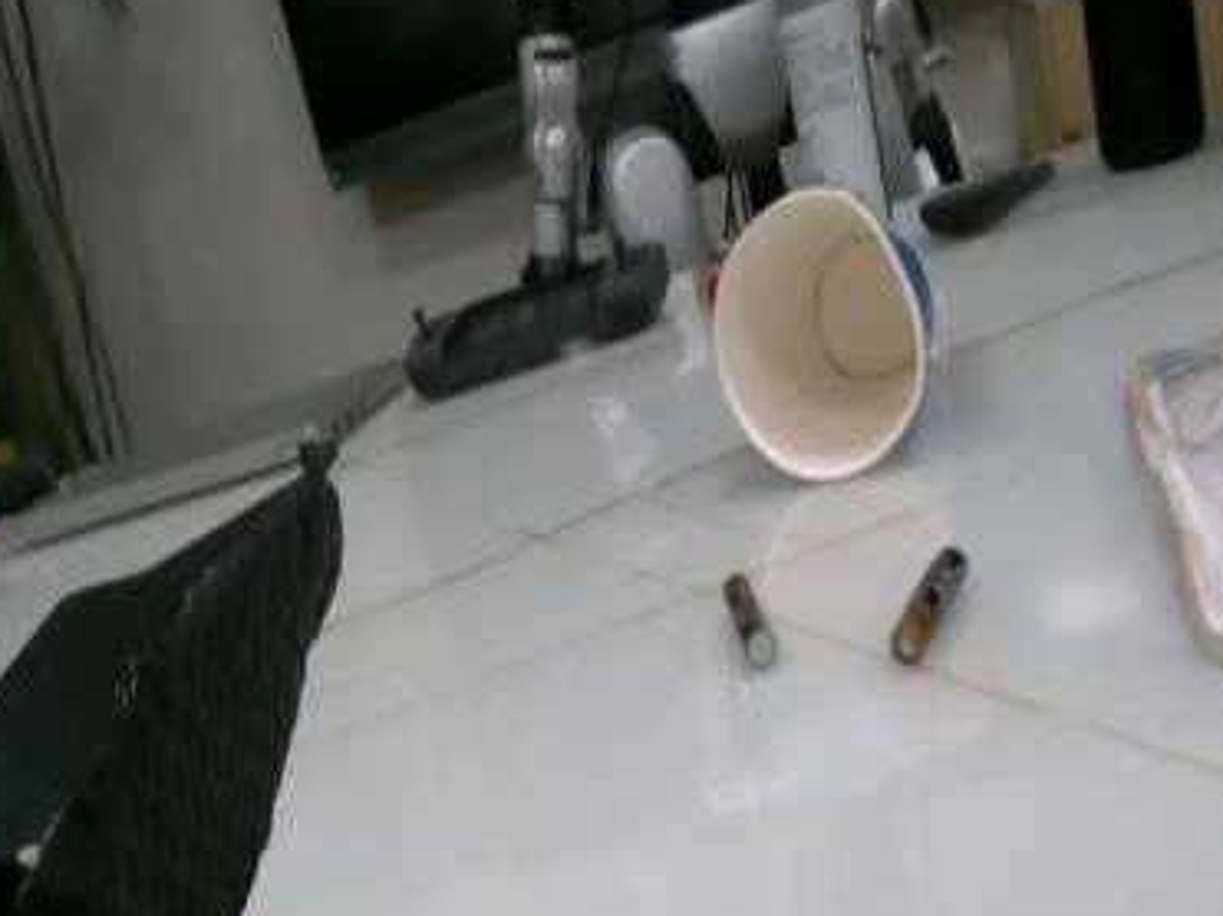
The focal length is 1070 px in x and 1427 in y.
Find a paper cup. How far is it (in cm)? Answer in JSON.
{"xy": [822, 331], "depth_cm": 46.6}
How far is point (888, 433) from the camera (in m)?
0.441
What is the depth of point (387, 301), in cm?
282.2
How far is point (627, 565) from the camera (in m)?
0.446
